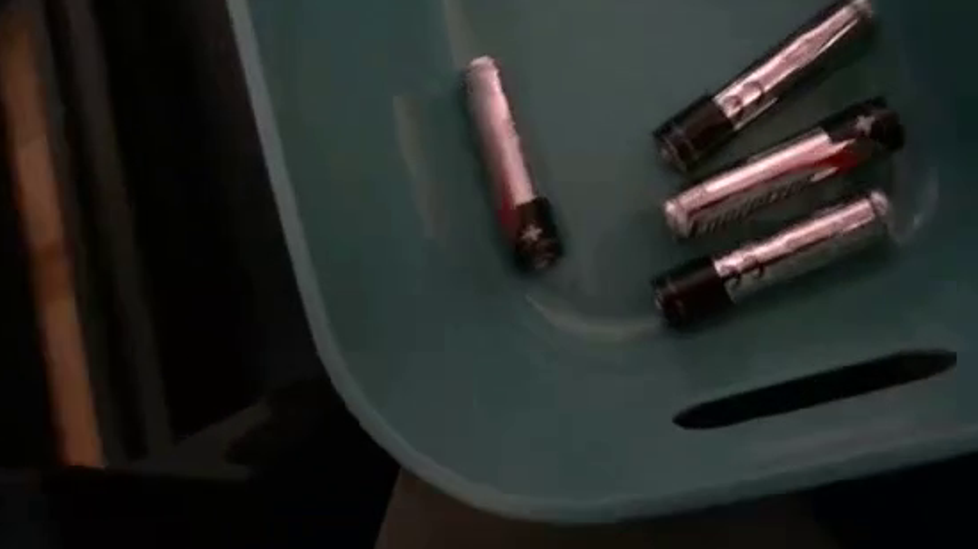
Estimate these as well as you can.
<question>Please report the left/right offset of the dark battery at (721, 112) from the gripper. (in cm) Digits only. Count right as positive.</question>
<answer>+2.6</answer>
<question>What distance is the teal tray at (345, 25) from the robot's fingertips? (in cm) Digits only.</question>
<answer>7.2</answer>
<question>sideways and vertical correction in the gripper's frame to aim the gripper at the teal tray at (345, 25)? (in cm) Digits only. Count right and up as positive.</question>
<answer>[-4.2, +5.8]</answer>
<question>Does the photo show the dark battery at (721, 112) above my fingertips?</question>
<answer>yes</answer>
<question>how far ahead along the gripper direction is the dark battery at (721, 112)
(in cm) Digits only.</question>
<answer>1.7</answer>
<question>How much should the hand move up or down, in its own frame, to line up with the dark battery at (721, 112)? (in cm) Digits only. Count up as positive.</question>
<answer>+4.2</answer>
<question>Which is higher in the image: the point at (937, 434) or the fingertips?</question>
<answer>the fingertips</answer>
